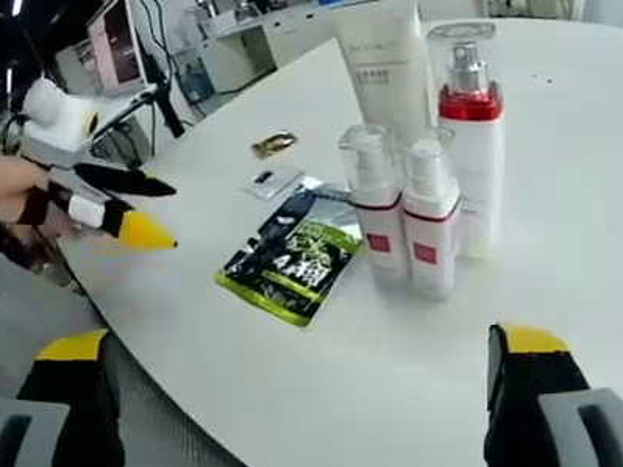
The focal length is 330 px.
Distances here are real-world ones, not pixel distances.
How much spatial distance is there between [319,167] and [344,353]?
249mm

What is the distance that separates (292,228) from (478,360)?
210 millimetres

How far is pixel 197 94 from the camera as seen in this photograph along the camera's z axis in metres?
3.443

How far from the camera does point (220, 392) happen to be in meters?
0.218

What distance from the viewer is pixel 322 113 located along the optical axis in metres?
0.527

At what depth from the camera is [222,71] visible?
328.7 cm

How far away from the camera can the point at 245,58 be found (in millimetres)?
3297

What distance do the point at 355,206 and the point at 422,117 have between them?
2.76 inches

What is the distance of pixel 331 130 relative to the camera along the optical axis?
1.541 ft

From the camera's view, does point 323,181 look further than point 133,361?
Yes

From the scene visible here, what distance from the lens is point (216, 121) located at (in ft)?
2.252

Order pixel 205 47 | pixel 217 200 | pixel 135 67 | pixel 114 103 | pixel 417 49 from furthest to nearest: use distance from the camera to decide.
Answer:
pixel 205 47, pixel 114 103, pixel 135 67, pixel 217 200, pixel 417 49

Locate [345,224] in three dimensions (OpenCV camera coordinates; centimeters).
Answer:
(3.2, -0.9, 30.6)

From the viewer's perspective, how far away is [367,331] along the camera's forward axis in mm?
224

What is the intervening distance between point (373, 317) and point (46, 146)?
1.016 feet

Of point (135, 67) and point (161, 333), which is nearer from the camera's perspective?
point (161, 333)

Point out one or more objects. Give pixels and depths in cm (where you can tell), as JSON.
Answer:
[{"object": "tall white tube", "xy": [386, 81], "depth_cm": 18.3}, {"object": "gold packet", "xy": [272, 144], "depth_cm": 49.3}, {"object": "red collar", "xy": [470, 105], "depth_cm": 15.6}, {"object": "small clear packet", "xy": [274, 183]}]

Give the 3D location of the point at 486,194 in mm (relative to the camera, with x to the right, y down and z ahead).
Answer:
(112, -22, 189)
